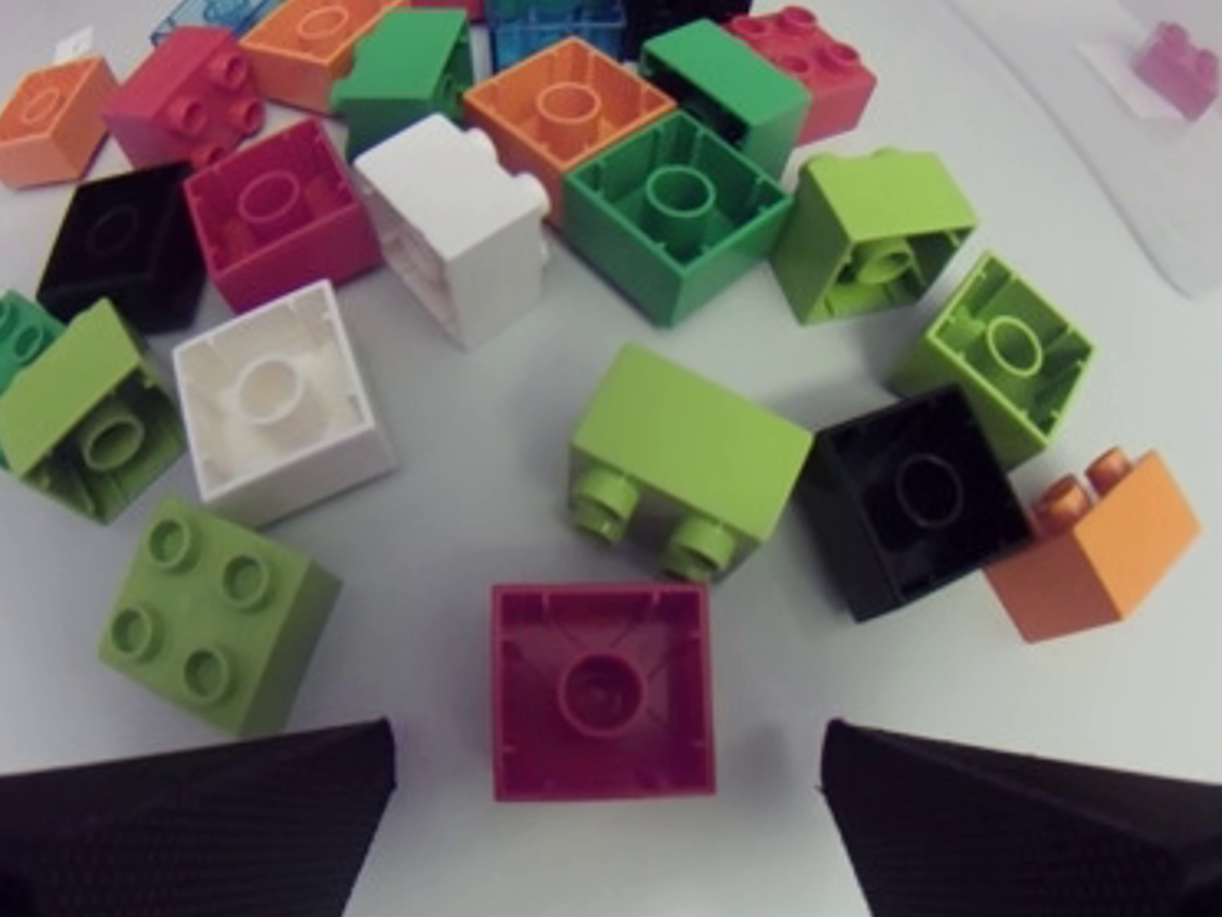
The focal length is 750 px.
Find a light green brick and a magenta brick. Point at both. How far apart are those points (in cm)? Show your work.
Light green brick: pixel (688, 455), depth ~ 10.5 cm
Magenta brick: pixel (599, 645), depth ~ 11.5 cm
Difference in the image plane ~ 3.1 cm
Depth difference = 11.5 - 10.5 = 1.0 cm
Straight-line distance = sqrt(difference in the image plane**2 + depth difference**2) = sqrt(3.1**2 + 1.0**2) = 3.3 cm
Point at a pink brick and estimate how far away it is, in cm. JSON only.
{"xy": [182, 106], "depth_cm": 12.0}
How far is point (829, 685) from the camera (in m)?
0.131
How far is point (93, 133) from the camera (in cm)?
14.1
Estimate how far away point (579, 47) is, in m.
0.136
